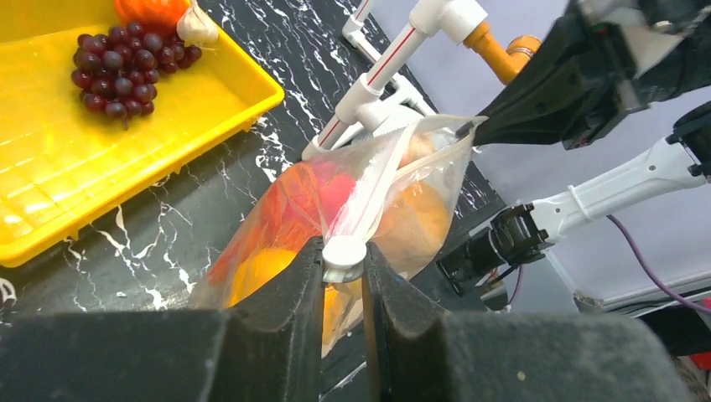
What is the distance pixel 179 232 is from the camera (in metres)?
0.400

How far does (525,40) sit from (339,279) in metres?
0.356

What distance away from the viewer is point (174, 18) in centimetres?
46.4

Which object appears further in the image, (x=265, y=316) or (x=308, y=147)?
(x=308, y=147)

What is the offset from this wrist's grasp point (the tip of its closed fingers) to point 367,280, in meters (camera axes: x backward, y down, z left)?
(0.048, 0.004, -0.008)

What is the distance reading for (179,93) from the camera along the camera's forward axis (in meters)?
0.488

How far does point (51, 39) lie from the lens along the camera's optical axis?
1.384 feet

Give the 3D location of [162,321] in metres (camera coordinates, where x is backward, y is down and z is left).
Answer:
(-0.033, 0.011, 0.017)

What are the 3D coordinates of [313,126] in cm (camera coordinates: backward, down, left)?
(-60.7, -13.1, 6.0)

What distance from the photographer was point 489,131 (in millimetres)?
283

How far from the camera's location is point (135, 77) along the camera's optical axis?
0.418 metres

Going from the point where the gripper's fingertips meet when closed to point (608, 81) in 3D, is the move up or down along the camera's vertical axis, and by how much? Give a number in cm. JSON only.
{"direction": "up", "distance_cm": 9.0}

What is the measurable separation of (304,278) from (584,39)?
22.5 cm

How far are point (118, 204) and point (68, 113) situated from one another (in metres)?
0.121

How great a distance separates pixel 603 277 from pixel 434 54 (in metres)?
0.655

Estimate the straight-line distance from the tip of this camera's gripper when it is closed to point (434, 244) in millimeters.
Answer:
122

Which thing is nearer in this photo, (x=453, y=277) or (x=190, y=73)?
(x=190, y=73)

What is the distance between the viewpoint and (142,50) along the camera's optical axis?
0.423m

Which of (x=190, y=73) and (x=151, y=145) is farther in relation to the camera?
(x=190, y=73)

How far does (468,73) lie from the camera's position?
0.874 meters

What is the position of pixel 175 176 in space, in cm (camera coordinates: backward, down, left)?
(-43.0, -3.4, 20.7)

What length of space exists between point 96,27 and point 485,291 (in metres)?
0.708

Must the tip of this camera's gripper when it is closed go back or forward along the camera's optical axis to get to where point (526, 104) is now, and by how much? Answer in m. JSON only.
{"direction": "forward", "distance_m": 0.104}

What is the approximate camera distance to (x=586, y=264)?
2.643 feet

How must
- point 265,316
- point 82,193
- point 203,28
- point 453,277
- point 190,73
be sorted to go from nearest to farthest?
point 265,316
point 82,193
point 203,28
point 190,73
point 453,277

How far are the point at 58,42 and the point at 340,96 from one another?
0.424 m

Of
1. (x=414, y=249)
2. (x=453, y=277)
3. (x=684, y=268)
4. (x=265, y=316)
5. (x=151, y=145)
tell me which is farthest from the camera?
(x=684, y=268)
